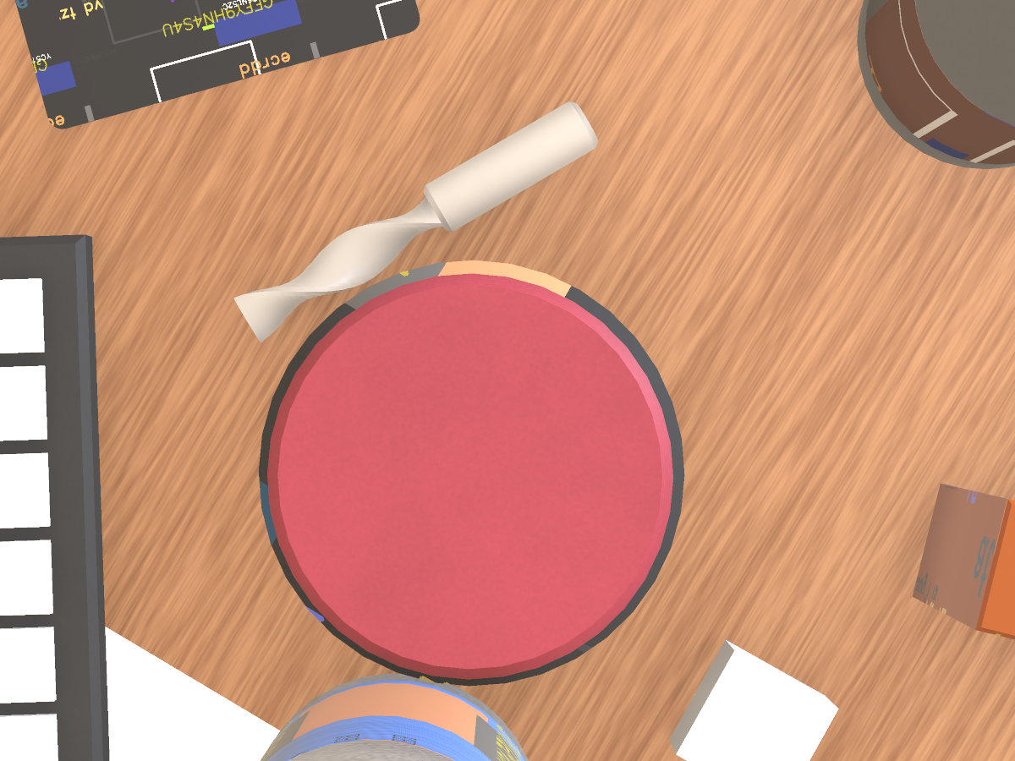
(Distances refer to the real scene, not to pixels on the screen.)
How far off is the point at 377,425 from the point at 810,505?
0.17 meters

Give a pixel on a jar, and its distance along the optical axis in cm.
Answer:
(471, 473), 49.5 cm

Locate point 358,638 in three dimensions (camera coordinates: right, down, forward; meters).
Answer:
(-0.026, 0.045, 0.496)

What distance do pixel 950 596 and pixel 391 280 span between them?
5.79 inches

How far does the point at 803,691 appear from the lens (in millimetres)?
610

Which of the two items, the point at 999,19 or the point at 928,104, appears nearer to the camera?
the point at 999,19

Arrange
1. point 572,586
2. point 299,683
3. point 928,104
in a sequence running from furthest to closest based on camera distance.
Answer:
point 299,683, point 928,104, point 572,586

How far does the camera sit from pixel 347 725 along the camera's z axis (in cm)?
54.2

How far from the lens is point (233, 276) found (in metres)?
0.64

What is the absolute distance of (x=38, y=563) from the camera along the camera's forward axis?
0.62 m

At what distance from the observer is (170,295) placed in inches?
25.02

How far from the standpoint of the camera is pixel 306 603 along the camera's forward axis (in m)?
0.51

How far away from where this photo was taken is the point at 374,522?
19.49 inches

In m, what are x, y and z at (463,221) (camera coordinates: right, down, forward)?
(-0.010, -0.035, 0.627)

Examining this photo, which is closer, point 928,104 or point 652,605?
point 928,104

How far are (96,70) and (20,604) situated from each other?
0.393 ft

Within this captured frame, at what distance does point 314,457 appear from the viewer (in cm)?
49.5

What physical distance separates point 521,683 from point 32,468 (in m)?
0.12
